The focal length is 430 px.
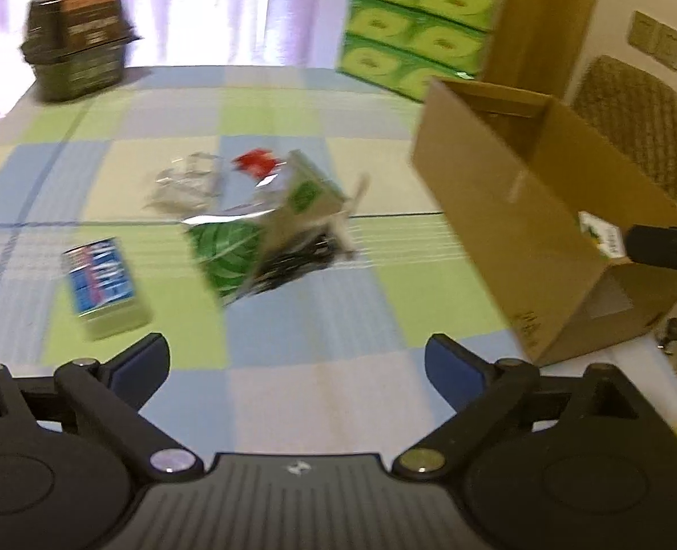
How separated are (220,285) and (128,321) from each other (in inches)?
3.21

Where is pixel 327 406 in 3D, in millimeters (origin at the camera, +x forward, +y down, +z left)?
(294, 94, 6)

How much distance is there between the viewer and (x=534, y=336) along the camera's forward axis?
34.0cm

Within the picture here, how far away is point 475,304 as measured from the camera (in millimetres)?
393

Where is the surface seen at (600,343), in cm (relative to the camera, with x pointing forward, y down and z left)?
(35.6, 7.2, -25.7)

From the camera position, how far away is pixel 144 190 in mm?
423

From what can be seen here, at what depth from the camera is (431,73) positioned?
0.670m

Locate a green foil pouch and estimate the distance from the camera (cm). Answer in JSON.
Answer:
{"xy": [231, 256], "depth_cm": 34.4}

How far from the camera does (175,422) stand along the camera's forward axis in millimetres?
261

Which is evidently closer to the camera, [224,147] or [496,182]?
[496,182]

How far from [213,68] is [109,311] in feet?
1.887

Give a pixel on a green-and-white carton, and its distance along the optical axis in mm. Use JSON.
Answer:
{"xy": [390, 24], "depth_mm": 653}

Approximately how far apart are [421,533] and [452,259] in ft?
1.323

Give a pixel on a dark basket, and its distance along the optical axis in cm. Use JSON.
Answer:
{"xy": [80, 42], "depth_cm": 47.1}

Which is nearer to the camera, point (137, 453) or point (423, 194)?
point (137, 453)

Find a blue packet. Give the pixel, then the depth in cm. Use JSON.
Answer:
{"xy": [103, 279], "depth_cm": 29.3}

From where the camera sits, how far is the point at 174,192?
0.402m

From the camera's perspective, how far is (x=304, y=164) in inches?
17.52

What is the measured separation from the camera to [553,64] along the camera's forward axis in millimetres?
897

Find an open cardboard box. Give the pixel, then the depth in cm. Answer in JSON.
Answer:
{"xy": [545, 205], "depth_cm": 31.3}

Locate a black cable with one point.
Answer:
(297, 262)

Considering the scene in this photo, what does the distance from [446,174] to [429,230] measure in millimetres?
70

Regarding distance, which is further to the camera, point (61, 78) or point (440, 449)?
point (61, 78)
